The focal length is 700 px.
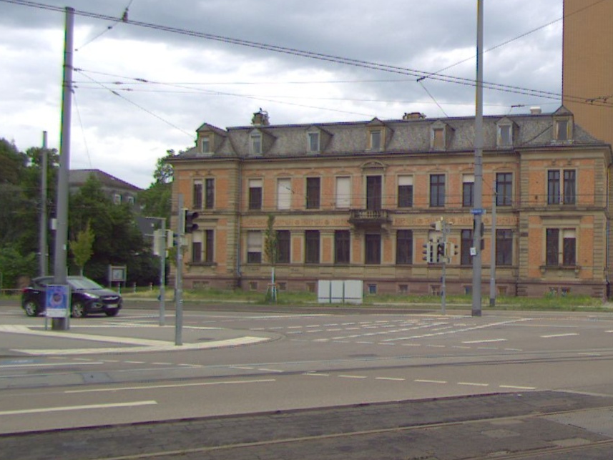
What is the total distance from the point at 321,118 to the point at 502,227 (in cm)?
1873

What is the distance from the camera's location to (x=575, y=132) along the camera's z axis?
160 feet

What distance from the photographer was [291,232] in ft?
193

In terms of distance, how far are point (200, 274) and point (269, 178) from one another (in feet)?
31.2

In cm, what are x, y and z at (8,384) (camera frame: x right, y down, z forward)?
(-393, 202, 1045)

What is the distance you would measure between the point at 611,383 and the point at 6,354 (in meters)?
11.3

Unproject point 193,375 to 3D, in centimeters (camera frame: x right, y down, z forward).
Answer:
(-167, 213, 1121)

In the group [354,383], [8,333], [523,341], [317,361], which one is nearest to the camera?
[354,383]

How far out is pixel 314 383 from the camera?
997cm

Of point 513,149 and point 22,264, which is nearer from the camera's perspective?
point 513,149

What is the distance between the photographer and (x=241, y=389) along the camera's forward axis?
9.46m

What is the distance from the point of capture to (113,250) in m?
70.5

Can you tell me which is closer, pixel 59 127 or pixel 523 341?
pixel 523 341

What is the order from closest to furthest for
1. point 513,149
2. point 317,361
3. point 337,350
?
point 317,361, point 337,350, point 513,149

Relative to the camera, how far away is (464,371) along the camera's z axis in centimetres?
1093

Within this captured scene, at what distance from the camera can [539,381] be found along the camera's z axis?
9.59 m

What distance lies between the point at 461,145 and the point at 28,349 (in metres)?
41.3

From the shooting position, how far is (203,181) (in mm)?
61714

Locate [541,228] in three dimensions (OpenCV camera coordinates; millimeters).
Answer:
(16910, -187, 49009)

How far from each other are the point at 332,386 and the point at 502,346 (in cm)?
655

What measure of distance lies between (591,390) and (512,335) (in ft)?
30.3

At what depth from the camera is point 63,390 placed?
975 cm

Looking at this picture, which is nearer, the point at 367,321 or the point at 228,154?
the point at 367,321
